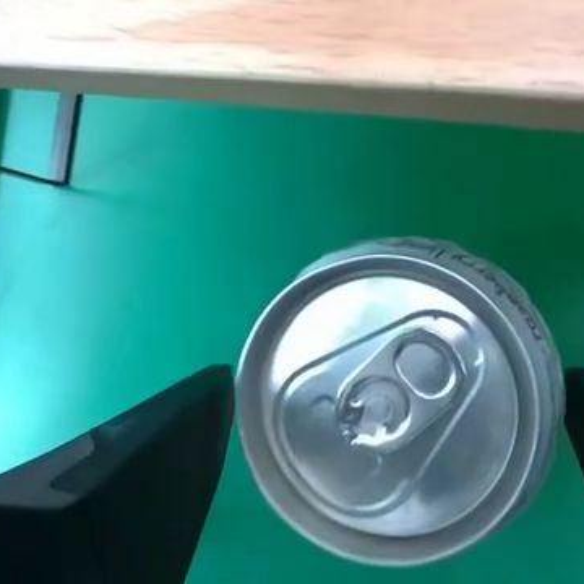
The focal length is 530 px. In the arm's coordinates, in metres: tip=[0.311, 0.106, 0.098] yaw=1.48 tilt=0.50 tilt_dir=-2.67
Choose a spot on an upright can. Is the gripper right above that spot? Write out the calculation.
Upright can: at (395, 403)
Where the gripper would land: (400, 388)
Error right in the picture ≈ 0.004 m
Error up in the picture ≈ 0.000 m
Picture right, in the arm's axes = (cos(yaw), sin(yaw)) = (cos(1.48), sin(1.48)) = (0.091, 0.996)
Picture up, in the arm's axes = (-sin(yaw), cos(yaw)) = (-0.996, 0.091)
Move = error right × picture right + error up × picture up = 0.004 × (0.091, 0.996) + 0.000 × (-0.996, 0.091) = (0.000, 0.004) m
Goal = tip + move = (0.311, 0.106) + (0.000, 0.004) = (0.311, 0.110) m
Length of the move = √(0.000² + 0.004²) = 0.004 m
Lined up (within 0.02 m)? 0.004 < 0.02, so yes
